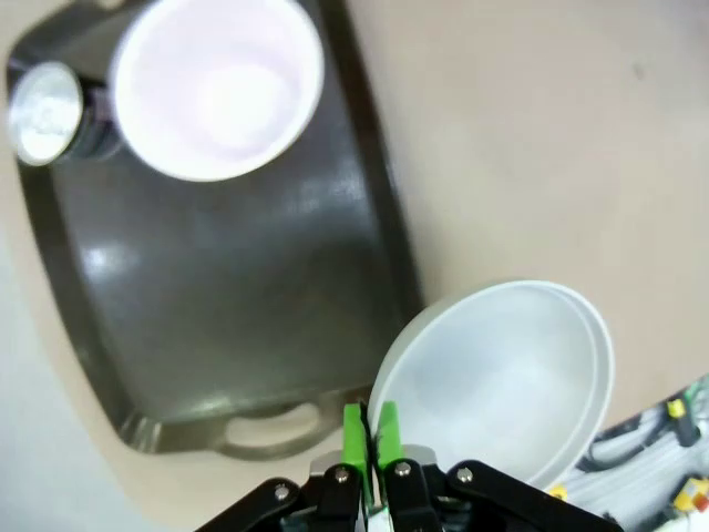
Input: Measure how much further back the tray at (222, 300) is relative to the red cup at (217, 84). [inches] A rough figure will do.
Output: 2 in
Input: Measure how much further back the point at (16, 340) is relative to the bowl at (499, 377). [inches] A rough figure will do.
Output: 5 in
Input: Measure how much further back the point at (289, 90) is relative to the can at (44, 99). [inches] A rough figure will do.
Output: 4 in
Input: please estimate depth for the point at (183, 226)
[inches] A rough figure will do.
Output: 11 in
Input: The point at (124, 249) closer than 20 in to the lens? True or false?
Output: True
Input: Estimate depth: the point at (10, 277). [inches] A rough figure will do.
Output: 11 in
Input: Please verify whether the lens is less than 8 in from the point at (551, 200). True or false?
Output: False
